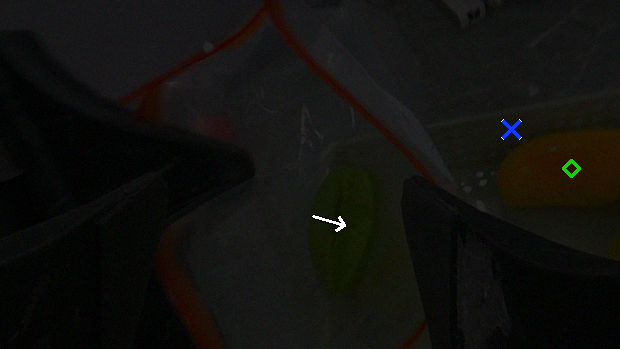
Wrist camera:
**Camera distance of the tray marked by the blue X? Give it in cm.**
approx. 39.8cm

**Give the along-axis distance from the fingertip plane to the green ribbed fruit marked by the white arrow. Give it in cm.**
approx. 7.7cm

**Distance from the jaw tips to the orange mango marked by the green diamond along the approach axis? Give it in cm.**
approx. 12.6cm

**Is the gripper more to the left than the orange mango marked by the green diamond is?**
yes

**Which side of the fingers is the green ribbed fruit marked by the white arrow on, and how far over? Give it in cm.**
3.7cm right

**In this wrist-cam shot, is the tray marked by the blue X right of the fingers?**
yes

